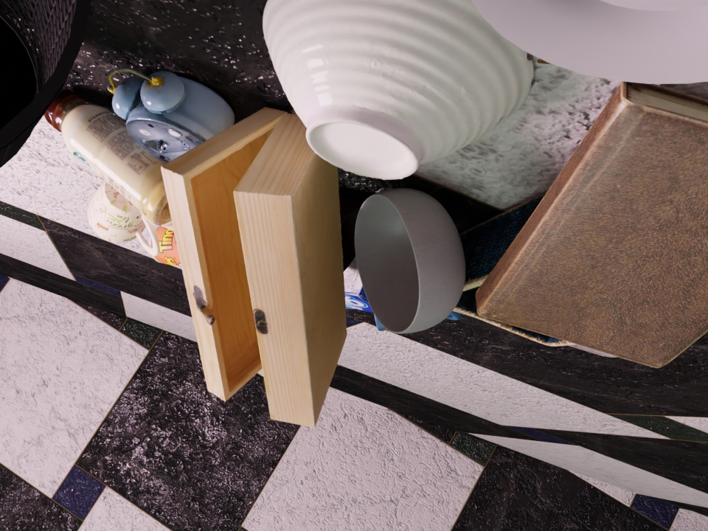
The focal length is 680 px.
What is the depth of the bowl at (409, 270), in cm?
62.5
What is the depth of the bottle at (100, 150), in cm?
65.5
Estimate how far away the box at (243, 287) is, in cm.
59.3
